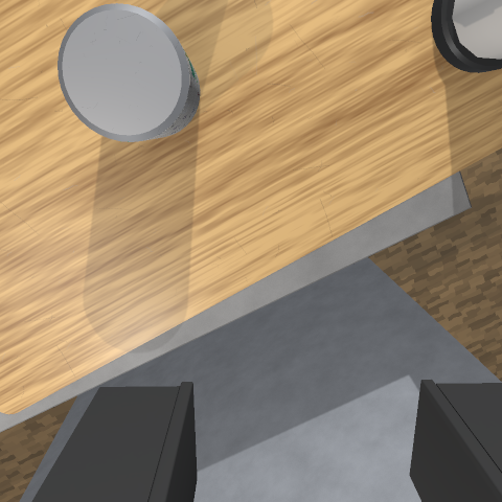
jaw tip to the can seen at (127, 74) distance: 0.226 m
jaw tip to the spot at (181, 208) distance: 0.315 m
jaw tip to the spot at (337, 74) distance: 0.333 m
